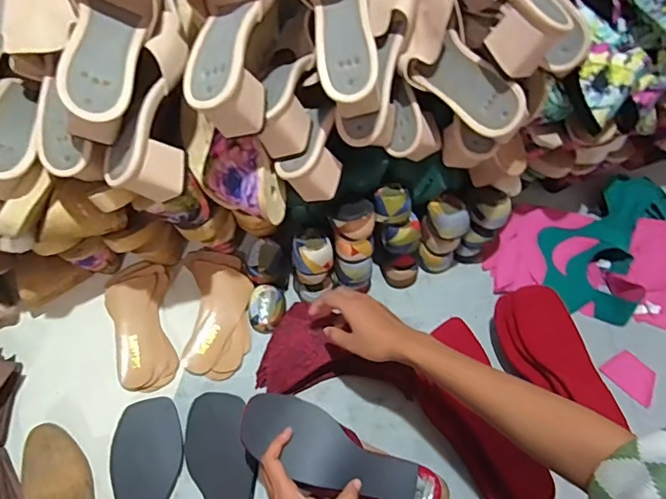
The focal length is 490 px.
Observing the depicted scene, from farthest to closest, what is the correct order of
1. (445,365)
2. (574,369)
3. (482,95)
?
(574,369)
(482,95)
(445,365)

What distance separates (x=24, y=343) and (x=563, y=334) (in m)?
0.721

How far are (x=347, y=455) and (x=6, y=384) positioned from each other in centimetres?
45.1

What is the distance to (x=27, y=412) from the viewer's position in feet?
2.046

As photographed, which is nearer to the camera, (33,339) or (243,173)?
(243,173)

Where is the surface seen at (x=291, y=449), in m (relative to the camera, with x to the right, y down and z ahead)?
(-0.046, 0.227, 0.527)

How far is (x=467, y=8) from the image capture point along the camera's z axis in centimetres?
59.8

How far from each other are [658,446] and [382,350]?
10.71 inches

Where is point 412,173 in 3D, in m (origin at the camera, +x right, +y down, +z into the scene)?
(0.106, -0.094, 0.658)

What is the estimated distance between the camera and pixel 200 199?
0.612m

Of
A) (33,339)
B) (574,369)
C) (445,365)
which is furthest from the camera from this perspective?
(33,339)

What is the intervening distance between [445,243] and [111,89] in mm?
438

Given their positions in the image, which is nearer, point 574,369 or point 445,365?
point 445,365

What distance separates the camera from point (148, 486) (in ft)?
1.901

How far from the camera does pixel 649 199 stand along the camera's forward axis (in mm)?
754

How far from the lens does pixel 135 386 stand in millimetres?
639

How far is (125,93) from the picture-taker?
466mm

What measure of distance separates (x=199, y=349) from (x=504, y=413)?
0.414 m

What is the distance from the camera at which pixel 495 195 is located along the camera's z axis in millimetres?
666

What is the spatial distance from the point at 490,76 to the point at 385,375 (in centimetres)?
37.6

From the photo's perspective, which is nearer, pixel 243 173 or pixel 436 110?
pixel 243 173

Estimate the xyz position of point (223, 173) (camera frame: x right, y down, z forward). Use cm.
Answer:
(-11.9, -7.8, 55.9)

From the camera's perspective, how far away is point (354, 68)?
49.8 centimetres
